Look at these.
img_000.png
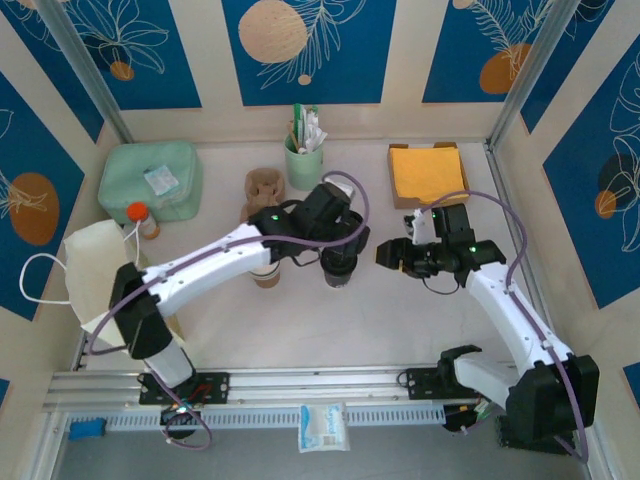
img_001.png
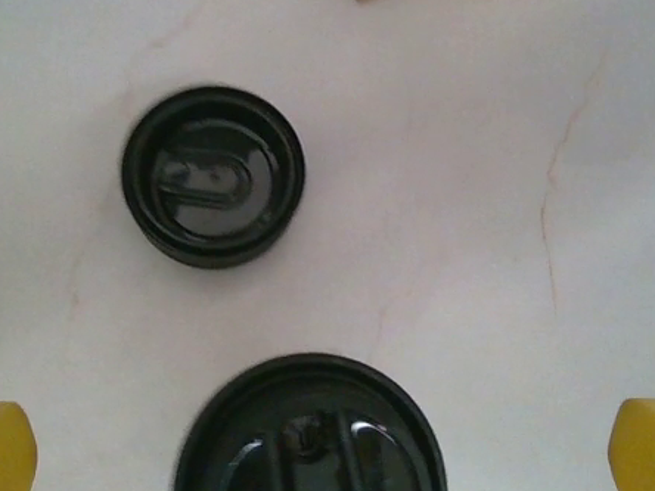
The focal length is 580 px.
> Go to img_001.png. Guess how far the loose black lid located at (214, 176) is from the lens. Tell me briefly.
Approximately 11.8 in.
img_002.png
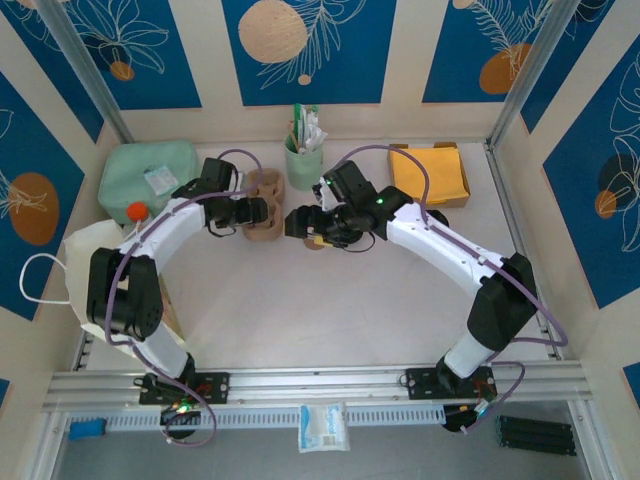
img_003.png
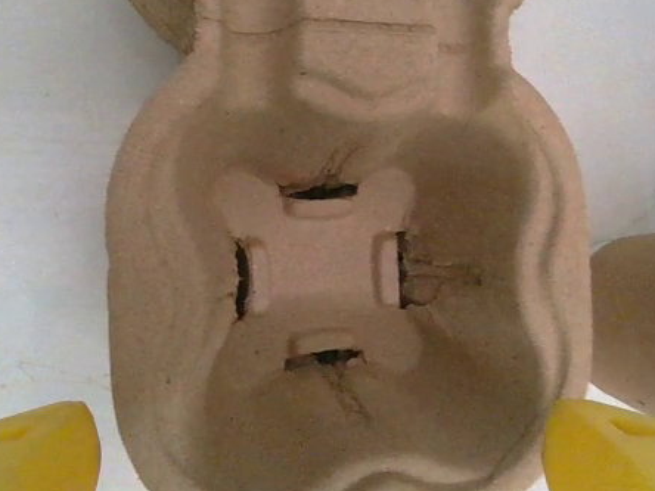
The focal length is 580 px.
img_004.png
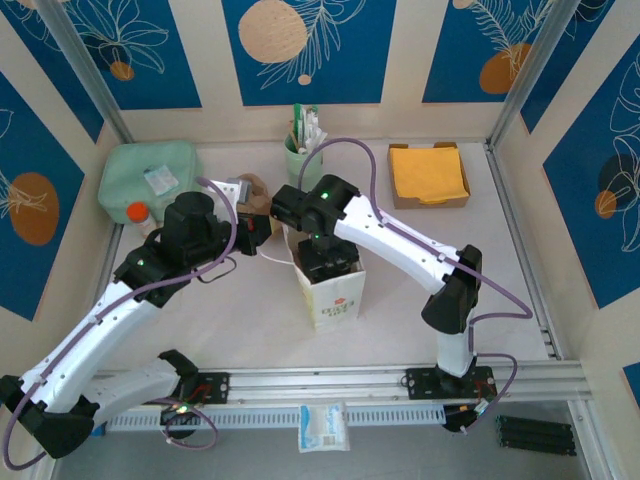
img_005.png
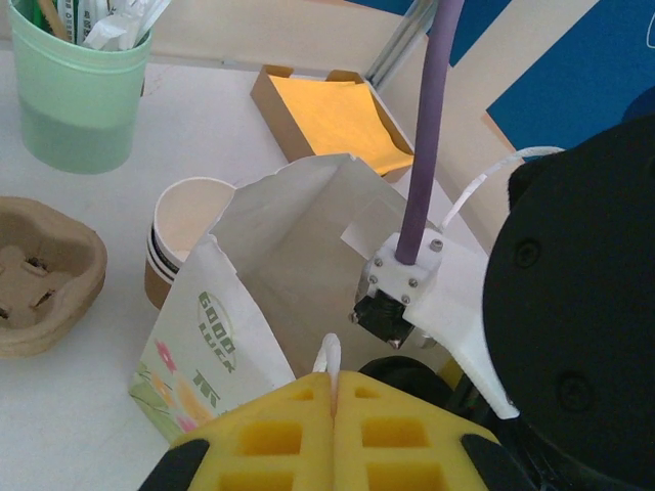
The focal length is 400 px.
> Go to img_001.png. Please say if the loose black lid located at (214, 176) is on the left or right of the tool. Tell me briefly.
I'd say left.
